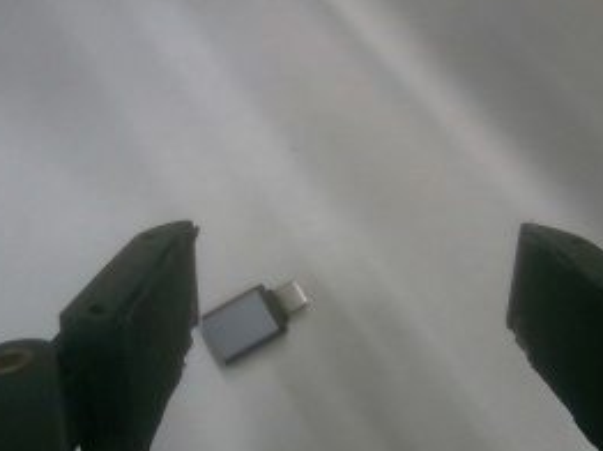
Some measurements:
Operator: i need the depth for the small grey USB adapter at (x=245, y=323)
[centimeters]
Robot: ~13.0 centimeters
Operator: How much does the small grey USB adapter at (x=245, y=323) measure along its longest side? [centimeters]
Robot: ~2.9 centimeters
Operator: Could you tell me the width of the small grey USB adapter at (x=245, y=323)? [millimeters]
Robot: ~13 millimeters
